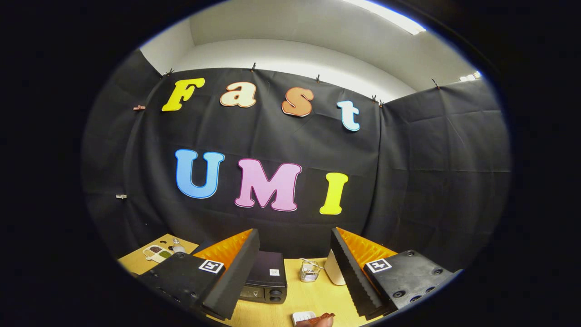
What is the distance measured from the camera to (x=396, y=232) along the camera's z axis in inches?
30.70

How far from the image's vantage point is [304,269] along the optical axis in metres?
0.509

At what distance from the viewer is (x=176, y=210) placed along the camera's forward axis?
26.17 inches

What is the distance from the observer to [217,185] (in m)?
0.737

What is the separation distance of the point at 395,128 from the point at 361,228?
3.085 ft

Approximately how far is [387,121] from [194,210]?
163.1 centimetres

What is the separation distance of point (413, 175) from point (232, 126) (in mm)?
1238

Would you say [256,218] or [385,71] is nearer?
[256,218]

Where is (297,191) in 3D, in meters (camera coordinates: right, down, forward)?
(0.013, 0.142, 0.817)

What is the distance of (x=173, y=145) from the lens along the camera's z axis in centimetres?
68.2

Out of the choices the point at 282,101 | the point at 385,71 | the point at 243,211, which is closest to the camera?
the point at 243,211

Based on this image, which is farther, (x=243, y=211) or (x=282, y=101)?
(x=282, y=101)

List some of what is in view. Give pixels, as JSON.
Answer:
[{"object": "wire basket", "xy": [309, 271]}, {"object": "small white dish", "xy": [302, 316]}, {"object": "wooden table", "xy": [309, 295]}, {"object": "toaster oven", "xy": [267, 284]}]

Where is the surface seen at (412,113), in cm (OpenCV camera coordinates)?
(93.6, -51.2, 82.6)

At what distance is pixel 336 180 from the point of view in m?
0.878

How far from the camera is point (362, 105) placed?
1.059 metres

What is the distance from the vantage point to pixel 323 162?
0.878 m

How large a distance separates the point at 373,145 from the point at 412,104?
0.578 m
